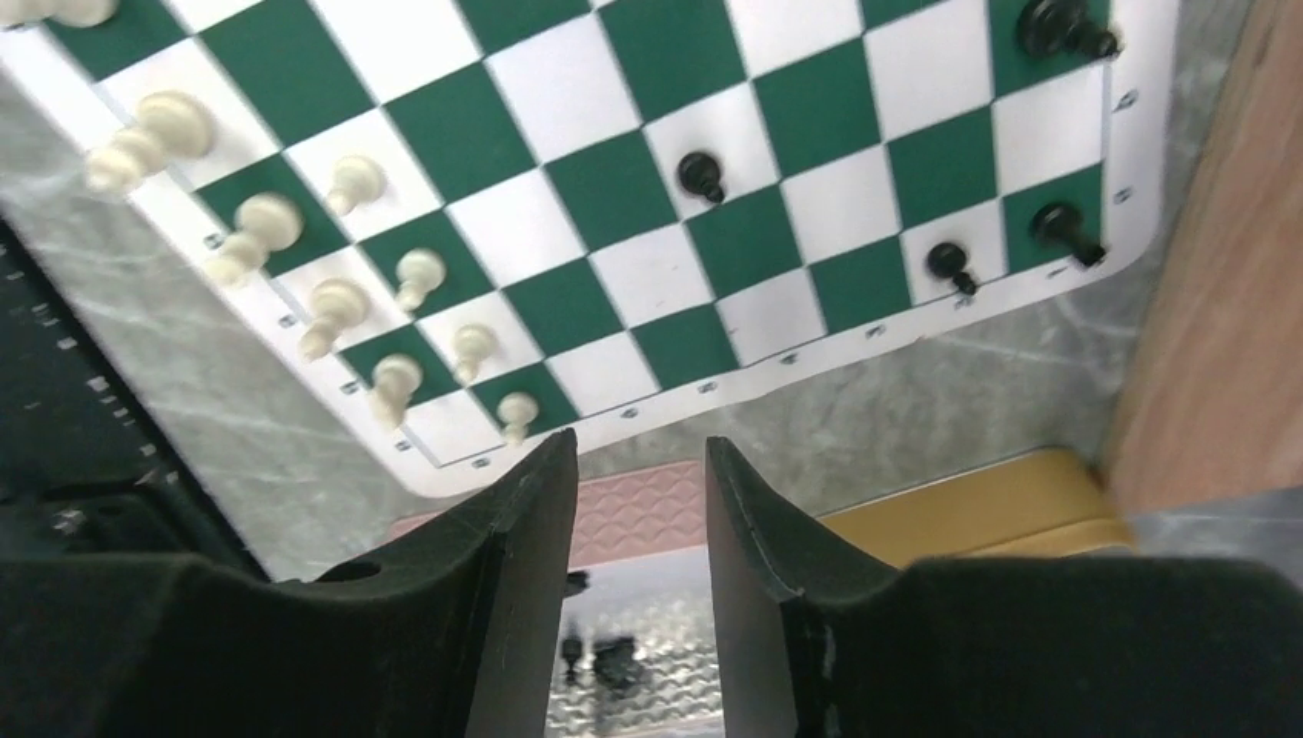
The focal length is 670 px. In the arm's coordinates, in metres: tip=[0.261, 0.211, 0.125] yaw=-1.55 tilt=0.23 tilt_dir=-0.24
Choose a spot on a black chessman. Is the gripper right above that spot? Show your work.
Black chessman: at (1060, 222)
Where the gripper would land: (629, 226)
Offset right in the picture: about 0.158 m
Offset up in the picture: about 0.000 m
Picture right, in the arm's axes = (cos(yaw), sin(yaw)) = (cos(-1.55), sin(-1.55)) = (0.021, -1.000)
Picture up, in the arm's axes = (-sin(yaw), cos(yaw)) = (1.000, 0.021)
Move = offset right * picture right + offset up * picture up = 0.158 * (0.021, -1.000) + 0.000 * (1.000, 0.021) = (0.003, -0.158) m
Goal = tip + move = (0.261, 0.211) + (0.003, -0.158) = (0.264, 0.053) m
Length of the move = sqrt(0.003^2 + (-0.158)^2) = 0.158 m
Lined up (within 0.02 m)? 0.158 >= 0.02, so no
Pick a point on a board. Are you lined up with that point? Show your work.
Board: at (893, 134)
Where the gripper would land: (629, 226)
Offset right in the picture: about 0.091 m
Offset up in the picture: about 0.031 m
Picture right, in the arm's axes = (cos(yaw), sin(yaw)) = (cos(-1.55), sin(-1.55)) = (0.021, -1.000)
Picture up, in the arm's axes = (-sin(yaw), cos(yaw)) = (1.000, 0.021)
Move = offset right * picture right + offset up * picture up = 0.091 * (0.021, -1.000) + 0.031 * (1.000, 0.021) = (0.033, -0.090) m
Goal = tip + move = (0.261, 0.211) + (0.033, -0.090) = (0.294, 0.121) m
Length of the move = sqrt(0.033^2 + (-0.090)^2) = 0.096 m
Lined up (within 0.02 m)? 0.096 >= 0.02, so no
